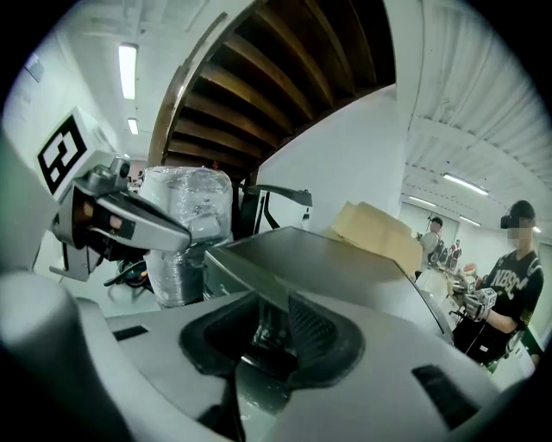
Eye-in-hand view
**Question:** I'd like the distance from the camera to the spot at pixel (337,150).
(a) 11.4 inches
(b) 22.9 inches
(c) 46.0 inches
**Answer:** c

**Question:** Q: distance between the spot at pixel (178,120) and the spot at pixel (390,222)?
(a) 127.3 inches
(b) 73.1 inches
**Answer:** b

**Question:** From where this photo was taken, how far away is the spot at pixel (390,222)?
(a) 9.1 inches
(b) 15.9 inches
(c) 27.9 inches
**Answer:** c

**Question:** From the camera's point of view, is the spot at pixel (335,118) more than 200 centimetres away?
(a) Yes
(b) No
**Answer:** b

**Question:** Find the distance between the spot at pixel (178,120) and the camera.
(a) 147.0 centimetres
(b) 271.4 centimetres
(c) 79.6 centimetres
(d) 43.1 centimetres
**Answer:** c

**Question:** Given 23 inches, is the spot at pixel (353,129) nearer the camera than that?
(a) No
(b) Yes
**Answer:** a

